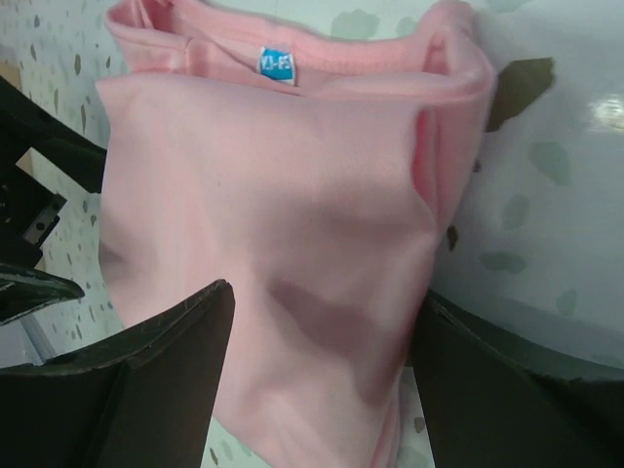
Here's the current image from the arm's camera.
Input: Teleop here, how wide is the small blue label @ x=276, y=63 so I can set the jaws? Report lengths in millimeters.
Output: Around 12 mm, I'd say.
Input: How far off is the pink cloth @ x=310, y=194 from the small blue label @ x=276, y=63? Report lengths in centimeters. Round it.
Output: They're about 7 cm apart.
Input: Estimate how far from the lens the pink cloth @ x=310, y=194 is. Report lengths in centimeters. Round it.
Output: 13 cm, roughly.
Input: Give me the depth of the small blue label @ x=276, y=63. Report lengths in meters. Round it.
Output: About 0.17 m.
